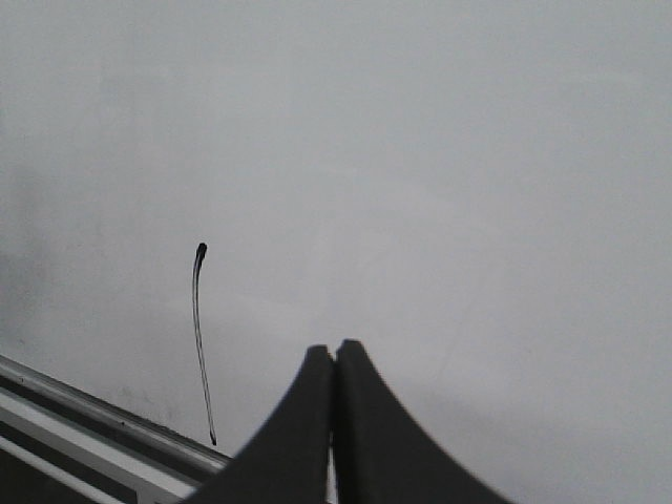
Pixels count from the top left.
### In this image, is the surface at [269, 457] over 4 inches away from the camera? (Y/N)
N.

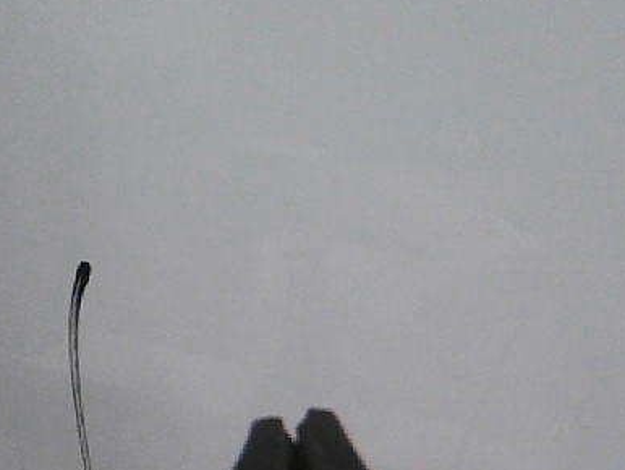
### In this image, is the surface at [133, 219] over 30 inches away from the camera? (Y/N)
N.

